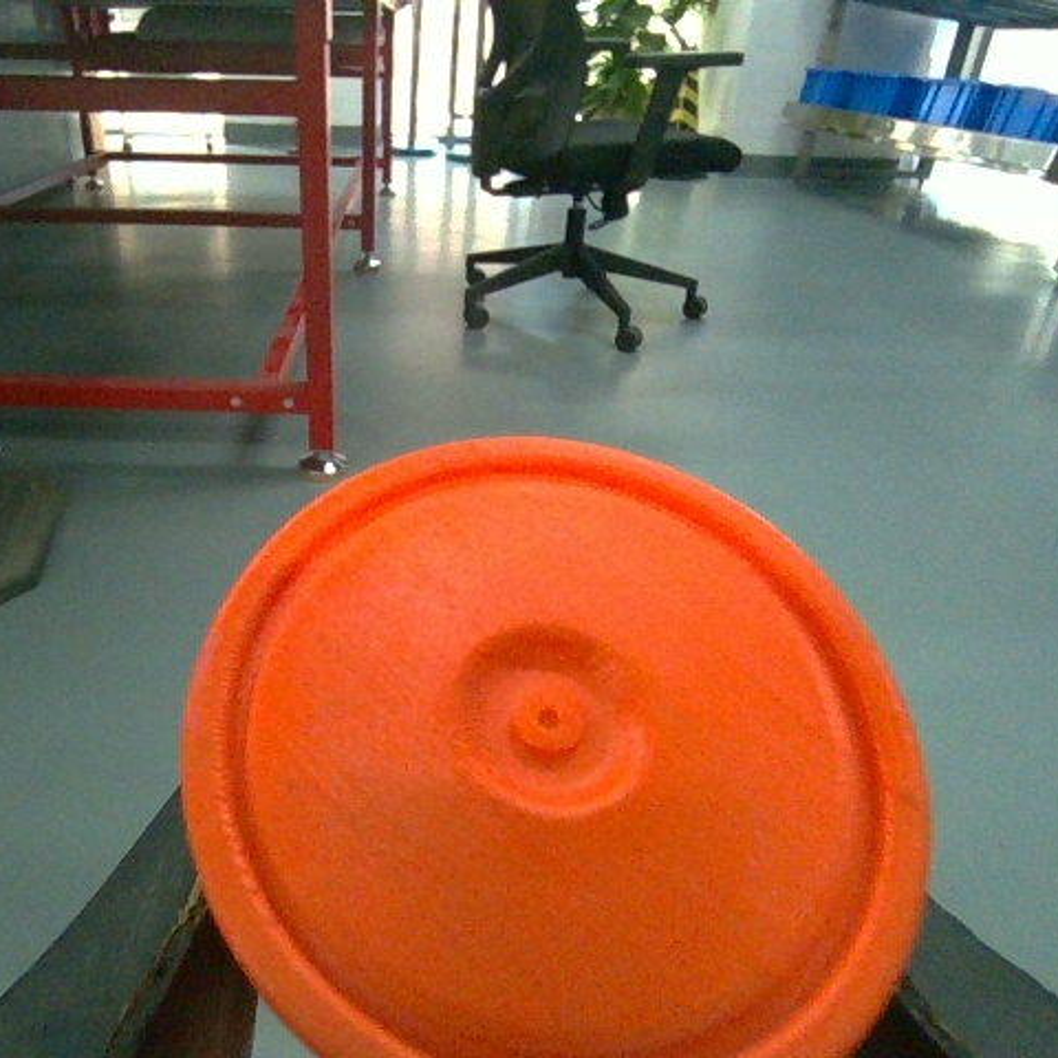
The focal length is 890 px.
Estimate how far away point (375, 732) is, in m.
0.063
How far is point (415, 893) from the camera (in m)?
0.062
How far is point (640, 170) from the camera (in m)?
1.898
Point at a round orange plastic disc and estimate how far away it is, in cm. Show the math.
Location: (552, 765)
Edge pixels: (186, 748), (915, 748)
Apparent span = 915 - 186 = 729 px
Real span ≈ 5.3 cm
Depth = focal length × real span / apparent span = 890 × 5.3 / 729 = 6.5 cm
